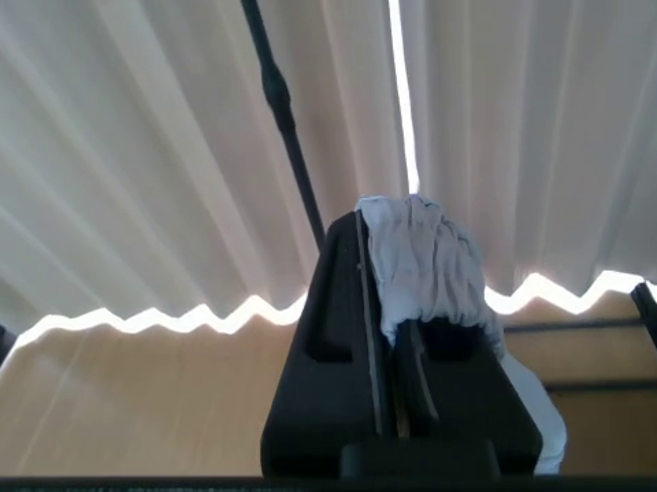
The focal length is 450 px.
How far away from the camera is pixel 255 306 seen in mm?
1372

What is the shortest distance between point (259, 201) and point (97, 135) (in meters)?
0.346

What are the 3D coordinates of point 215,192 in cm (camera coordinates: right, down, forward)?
(-24.8, -11.9, 98.9)

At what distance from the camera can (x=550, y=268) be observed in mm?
1131

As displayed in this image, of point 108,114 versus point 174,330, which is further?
point 174,330

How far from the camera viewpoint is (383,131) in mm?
840

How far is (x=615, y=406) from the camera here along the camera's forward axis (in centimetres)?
99.6

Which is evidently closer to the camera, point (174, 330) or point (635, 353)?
point (635, 353)

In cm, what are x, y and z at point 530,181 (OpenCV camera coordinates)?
(41.5, -13.4, 90.8)

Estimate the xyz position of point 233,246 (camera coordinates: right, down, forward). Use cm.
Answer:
(-24.2, 0.1, 114.8)

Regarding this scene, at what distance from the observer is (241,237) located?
1.090 m

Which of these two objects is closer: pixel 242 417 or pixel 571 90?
pixel 571 90

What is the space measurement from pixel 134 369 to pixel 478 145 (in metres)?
1.172

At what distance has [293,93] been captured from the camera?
797 millimetres

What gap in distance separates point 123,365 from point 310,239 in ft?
2.502

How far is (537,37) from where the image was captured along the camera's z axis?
2.258 ft

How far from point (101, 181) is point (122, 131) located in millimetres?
160

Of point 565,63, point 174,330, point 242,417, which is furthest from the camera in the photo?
point 174,330

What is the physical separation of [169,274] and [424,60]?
0.890 m

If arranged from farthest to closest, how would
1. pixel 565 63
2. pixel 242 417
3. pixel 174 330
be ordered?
1. pixel 174 330
2. pixel 242 417
3. pixel 565 63

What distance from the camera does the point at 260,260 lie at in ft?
3.784

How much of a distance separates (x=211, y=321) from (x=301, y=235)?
19.57 inches

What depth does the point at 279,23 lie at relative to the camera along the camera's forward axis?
0.708 m
